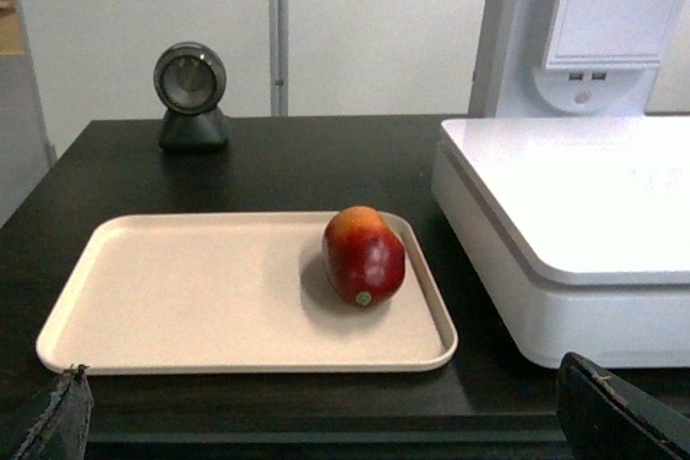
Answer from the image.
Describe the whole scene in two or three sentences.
A black table holds a shallow beige tray with a single red and orange fruit on its right side. Behind the tray stands a black device with a round head, and a large white machine with a flat top is on the right. Pale panels form the background, and dark gripper fingers show at the bottom corners.

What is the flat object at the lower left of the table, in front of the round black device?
A beige tray

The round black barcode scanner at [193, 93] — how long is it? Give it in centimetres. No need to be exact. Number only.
13

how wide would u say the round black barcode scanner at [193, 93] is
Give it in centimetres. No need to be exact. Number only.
8

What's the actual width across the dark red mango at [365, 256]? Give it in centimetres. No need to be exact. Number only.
6

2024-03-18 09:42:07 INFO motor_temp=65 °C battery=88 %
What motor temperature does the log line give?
65 °C

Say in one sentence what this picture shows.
A dark red fruit that looks like a mango sits on a beige tray on a black table, with a round black device behind it and a white machine to the right.

